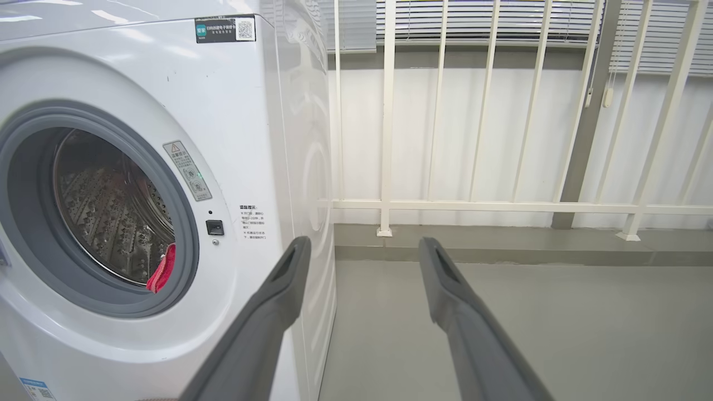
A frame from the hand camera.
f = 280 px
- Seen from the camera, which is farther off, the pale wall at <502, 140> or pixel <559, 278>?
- the pale wall at <502, 140>
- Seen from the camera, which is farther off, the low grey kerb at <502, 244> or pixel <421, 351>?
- the low grey kerb at <502, 244>
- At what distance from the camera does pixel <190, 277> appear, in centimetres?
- 41.8 cm
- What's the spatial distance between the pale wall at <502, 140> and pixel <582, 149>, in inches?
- 15.1 in
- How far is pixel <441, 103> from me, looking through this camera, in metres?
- 1.277 m
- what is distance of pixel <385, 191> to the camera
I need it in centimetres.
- 128.5 cm
